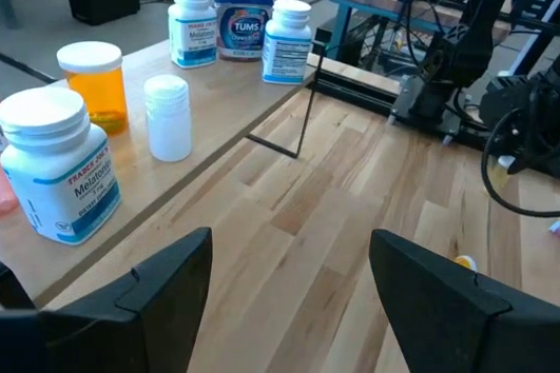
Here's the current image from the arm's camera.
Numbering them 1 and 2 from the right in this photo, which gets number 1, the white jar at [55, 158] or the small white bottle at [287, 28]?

The small white bottle

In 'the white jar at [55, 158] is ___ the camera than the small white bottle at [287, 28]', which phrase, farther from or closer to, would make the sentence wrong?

Farther from

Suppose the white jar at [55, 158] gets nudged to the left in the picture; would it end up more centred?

No

